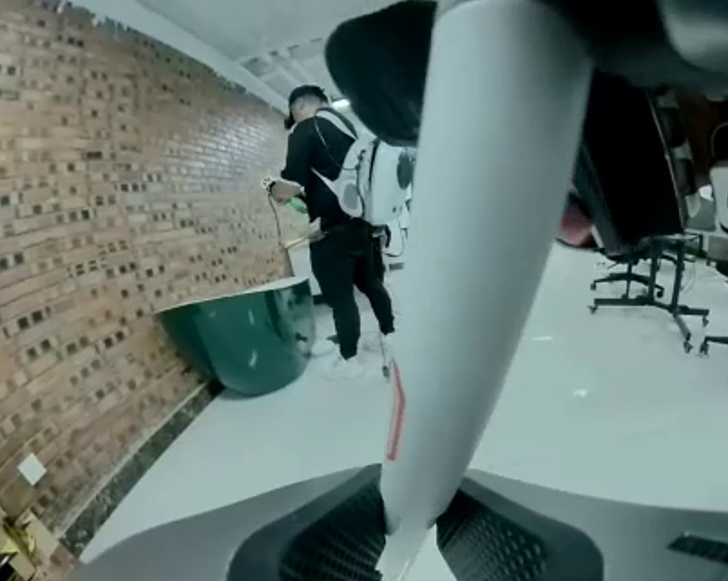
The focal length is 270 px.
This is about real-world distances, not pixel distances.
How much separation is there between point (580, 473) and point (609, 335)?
1.05 m

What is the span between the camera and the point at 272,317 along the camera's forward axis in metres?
1.42

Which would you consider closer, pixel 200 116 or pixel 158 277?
pixel 158 277

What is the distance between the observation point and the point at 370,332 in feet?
7.03

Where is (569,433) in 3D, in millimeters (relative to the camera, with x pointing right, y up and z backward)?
(717, -498, -716)

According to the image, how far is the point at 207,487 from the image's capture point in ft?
2.92

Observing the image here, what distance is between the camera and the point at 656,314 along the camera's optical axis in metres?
1.25

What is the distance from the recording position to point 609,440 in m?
0.61

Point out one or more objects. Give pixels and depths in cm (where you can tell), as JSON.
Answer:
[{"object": "brick wall", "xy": [0, 214]}, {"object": "bin", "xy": [239, 339], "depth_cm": 130.4}, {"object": "pole", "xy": [471, 288]}]

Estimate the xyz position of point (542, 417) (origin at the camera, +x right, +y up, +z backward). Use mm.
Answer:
(675, -479, -835)

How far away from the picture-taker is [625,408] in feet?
2.32

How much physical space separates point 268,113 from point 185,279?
2.29m

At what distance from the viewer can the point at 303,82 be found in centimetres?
280.4

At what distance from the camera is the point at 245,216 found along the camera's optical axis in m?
2.31

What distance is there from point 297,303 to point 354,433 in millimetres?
926

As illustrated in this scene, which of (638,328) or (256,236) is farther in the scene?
(256,236)

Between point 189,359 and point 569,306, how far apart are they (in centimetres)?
250.5

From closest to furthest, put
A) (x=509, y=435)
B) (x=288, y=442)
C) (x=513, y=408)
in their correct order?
(x=509, y=435) → (x=513, y=408) → (x=288, y=442)
